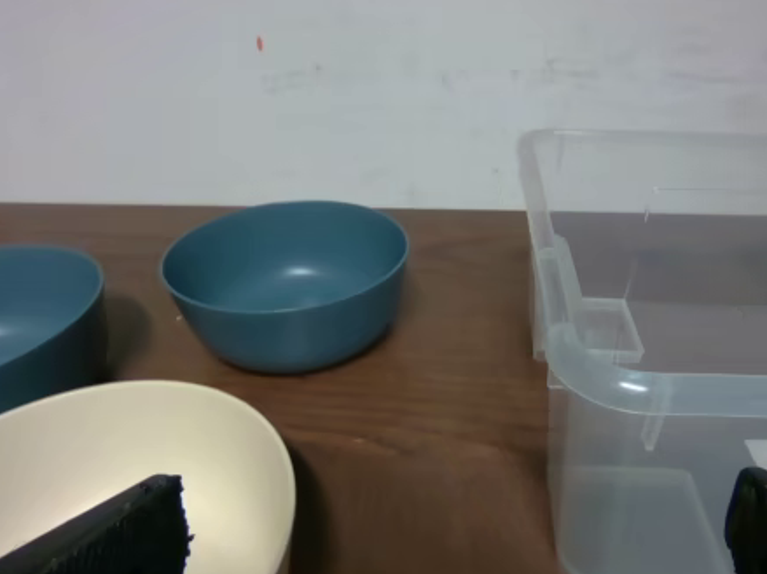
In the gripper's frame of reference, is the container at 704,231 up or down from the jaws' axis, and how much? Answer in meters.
down: 0.062 meters
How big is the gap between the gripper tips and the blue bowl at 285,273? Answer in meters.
0.400 meters
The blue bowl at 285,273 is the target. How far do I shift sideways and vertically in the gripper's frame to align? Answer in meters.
left: 0.133 meters; down: 0.113 meters
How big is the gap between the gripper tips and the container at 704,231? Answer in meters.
0.374 meters
